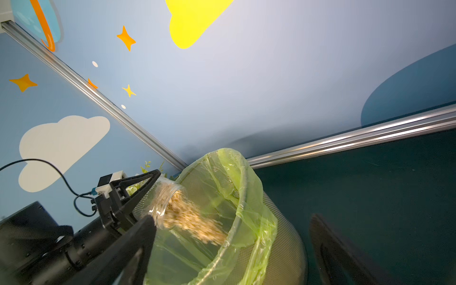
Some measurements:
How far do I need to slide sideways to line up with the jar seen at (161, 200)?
Left: 11.5cm
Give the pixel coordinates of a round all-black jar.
Not found
